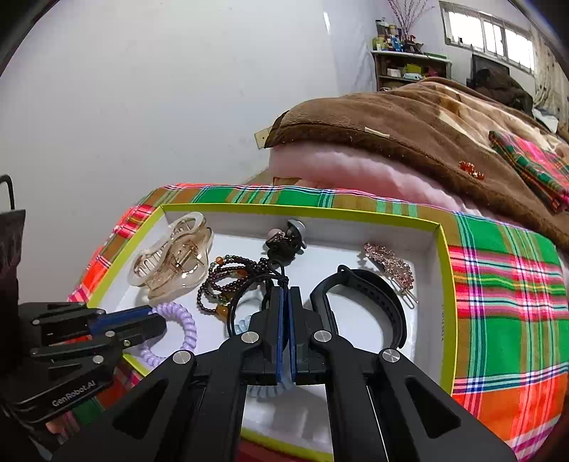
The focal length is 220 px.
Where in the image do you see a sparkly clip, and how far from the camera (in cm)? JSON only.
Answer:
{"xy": [391, 267], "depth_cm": 14.4}

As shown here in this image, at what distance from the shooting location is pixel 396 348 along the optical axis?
10.0cm

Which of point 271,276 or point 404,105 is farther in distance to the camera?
point 404,105

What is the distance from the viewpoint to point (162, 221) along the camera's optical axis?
9.15 inches

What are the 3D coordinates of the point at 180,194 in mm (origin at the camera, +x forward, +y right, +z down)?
(293, -150, -66)

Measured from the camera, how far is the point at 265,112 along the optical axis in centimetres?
98.4

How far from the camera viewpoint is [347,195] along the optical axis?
208mm

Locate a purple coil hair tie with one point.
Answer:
(185, 327)

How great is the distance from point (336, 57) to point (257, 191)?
1537 mm

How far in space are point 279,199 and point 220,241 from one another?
0.245 ft

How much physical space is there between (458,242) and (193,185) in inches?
13.18

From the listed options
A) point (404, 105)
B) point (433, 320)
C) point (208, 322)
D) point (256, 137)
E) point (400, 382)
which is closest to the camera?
point (400, 382)

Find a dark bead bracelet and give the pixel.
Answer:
(224,281)

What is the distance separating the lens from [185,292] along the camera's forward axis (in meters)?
0.172

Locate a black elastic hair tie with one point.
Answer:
(249, 284)

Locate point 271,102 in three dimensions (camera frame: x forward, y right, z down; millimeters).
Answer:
(976, -59, -703)

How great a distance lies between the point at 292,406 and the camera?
99mm

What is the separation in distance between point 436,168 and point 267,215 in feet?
0.797

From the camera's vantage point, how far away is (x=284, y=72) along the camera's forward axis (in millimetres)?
931

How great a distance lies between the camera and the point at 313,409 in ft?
0.313

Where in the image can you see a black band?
(370,302)

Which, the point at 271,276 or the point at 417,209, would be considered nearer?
the point at 271,276
